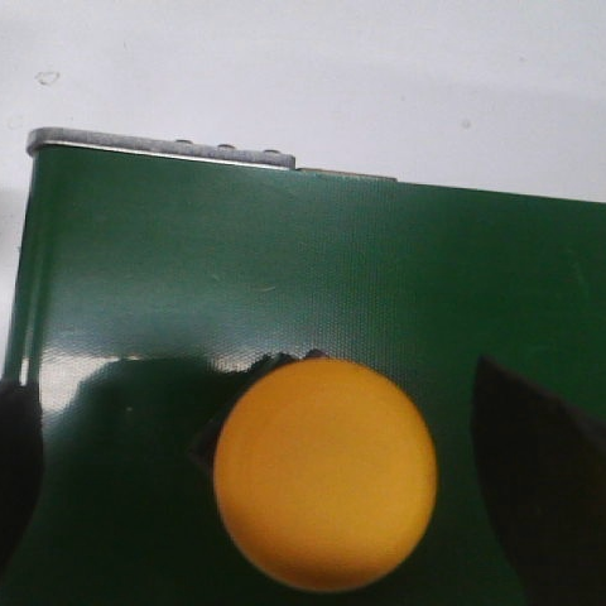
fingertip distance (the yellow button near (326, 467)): 0.02 m
